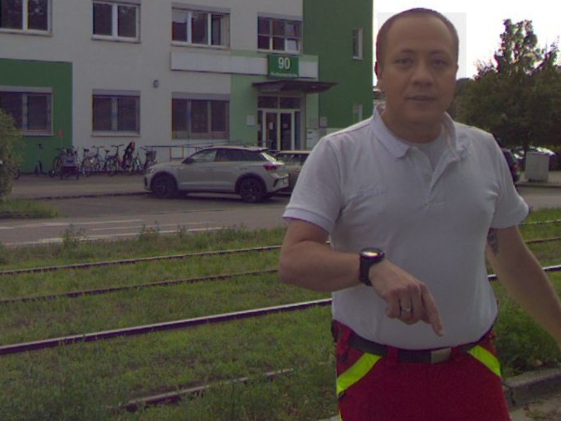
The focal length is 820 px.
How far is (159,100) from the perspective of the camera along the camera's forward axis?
115 ft

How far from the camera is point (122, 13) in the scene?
35086mm

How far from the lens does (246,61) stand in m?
38.3

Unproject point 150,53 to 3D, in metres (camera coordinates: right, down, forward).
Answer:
(-5.47, -6.44, 34.48)

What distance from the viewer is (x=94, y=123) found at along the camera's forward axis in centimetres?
3274

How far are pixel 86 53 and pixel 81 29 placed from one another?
3.10ft

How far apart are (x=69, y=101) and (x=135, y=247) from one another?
22.9 metres

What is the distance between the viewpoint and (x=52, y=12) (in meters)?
31.0

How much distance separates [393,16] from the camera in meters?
1.99

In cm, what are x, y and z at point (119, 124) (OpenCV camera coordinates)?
(-671, -341, 3375)

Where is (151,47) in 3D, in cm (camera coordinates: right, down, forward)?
(-543, -666, 3448)

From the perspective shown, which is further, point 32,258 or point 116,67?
point 116,67

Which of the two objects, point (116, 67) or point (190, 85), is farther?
point (190, 85)

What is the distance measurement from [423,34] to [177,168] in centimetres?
2214

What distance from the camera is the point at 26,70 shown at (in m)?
30.4

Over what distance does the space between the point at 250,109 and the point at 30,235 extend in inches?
1065

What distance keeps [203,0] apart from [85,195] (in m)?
16.9

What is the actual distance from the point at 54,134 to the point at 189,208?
14.5 m

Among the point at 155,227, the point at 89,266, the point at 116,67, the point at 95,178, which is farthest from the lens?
the point at 116,67

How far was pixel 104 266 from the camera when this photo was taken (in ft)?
30.0

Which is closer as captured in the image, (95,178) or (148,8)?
(95,178)

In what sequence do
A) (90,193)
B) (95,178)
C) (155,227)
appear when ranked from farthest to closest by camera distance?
(95,178) > (90,193) > (155,227)

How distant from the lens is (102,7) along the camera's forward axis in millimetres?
36323
